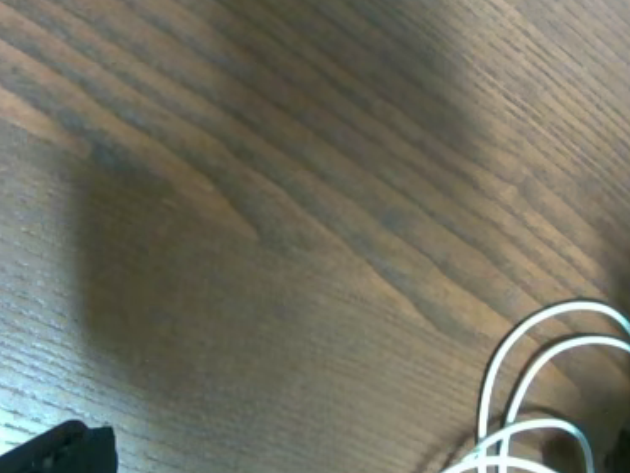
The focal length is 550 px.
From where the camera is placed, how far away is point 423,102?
0.22 meters

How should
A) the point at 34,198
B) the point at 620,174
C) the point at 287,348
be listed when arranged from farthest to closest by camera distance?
the point at 620,174 → the point at 287,348 → the point at 34,198

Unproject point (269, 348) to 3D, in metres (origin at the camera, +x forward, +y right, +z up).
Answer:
(0.195, -0.016, -0.040)

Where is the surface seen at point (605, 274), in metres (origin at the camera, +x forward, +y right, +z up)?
(0.243, 0.136, -0.018)

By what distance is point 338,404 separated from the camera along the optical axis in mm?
201

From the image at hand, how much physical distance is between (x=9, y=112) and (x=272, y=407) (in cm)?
12.6

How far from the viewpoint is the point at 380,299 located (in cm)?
20.8

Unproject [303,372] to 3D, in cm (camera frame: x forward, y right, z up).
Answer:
(19.8, -0.4, -4.9)

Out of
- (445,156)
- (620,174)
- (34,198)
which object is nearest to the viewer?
(34,198)

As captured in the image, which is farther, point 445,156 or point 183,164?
point 445,156

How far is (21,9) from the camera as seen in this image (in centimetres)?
17.8

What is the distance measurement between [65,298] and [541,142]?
196mm

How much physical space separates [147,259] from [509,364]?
15.0 centimetres

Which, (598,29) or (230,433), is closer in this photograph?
(230,433)

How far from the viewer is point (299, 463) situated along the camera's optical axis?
196 millimetres

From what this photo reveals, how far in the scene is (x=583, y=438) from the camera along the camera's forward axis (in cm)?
23.2

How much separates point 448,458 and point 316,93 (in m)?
0.15

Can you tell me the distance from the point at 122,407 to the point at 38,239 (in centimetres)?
5.9

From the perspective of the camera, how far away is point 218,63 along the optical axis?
0.20 meters

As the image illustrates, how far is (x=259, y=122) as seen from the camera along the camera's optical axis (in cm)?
19.8

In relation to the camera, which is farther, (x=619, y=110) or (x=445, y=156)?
(x=619, y=110)

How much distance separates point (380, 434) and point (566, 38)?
7.61 inches

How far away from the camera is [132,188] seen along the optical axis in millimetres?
185
